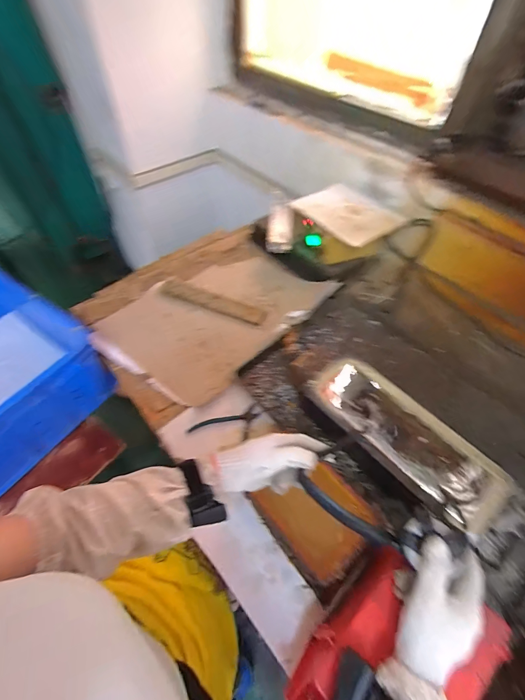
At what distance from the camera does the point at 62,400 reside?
718 mm

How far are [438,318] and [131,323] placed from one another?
0.83m

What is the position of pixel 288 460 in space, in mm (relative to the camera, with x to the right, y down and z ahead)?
(34, 143, 432)

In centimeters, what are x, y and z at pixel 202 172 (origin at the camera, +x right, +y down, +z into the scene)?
(-26.6, -79.4, 148.3)

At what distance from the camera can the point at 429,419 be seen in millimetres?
607

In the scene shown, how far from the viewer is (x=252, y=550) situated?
21.19 inches

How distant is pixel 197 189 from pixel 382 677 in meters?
1.72

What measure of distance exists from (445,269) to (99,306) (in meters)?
0.92

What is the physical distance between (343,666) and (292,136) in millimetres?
1373

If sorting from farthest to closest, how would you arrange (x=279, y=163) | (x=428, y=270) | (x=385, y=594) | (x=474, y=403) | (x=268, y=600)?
(x=279, y=163) → (x=428, y=270) → (x=474, y=403) → (x=268, y=600) → (x=385, y=594)

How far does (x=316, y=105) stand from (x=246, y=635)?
5.483 ft

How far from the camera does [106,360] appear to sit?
31.21 inches

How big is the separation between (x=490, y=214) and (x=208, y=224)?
1404 mm

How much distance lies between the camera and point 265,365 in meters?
0.76

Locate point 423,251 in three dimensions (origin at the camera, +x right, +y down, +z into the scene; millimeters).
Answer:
(433, -264, 890)

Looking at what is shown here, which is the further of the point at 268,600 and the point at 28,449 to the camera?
the point at 28,449

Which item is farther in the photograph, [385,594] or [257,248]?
[257,248]

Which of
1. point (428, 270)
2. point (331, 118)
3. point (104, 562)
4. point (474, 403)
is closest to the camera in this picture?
point (104, 562)

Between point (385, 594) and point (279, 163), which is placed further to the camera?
point (279, 163)

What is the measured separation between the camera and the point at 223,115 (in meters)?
1.30

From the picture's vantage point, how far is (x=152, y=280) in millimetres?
970

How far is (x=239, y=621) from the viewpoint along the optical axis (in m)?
1.08

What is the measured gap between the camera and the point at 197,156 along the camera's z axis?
1380 millimetres
